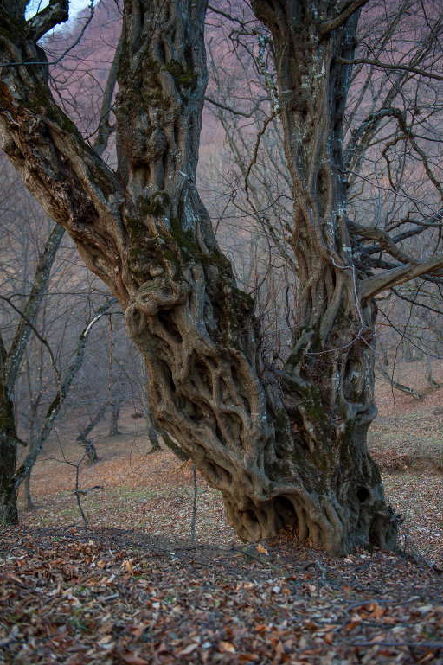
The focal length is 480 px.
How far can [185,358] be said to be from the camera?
3743 mm

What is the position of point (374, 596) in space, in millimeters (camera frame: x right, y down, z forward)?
(934, 1614, 2902)

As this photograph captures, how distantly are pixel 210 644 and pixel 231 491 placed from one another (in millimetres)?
1951

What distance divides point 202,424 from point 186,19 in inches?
144

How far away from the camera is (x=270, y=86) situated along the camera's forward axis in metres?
6.53

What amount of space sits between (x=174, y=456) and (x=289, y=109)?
12437 millimetres

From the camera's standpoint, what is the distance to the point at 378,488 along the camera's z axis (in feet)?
14.3

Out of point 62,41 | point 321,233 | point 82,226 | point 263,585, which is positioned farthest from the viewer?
point 62,41

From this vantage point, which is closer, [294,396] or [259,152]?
[294,396]

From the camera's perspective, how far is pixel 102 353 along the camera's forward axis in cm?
1892

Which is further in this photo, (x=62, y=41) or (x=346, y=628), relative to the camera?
(x=62, y=41)

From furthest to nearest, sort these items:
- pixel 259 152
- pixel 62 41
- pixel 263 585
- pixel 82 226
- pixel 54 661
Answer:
pixel 259 152
pixel 62 41
pixel 82 226
pixel 263 585
pixel 54 661

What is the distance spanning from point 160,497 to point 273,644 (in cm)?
962

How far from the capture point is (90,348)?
18.6 meters

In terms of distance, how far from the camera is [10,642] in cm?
203

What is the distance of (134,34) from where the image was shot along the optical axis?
4362mm

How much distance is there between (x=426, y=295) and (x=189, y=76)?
676cm

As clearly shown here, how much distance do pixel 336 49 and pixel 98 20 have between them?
6.93 m

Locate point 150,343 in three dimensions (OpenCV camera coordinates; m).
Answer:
(-0.57, 0.09, 3.85)

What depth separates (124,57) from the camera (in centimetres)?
433

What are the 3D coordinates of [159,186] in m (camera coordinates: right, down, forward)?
(-0.52, -1.22, 3.98)

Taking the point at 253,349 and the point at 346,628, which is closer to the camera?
the point at 346,628

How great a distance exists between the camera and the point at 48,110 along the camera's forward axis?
3.75 m
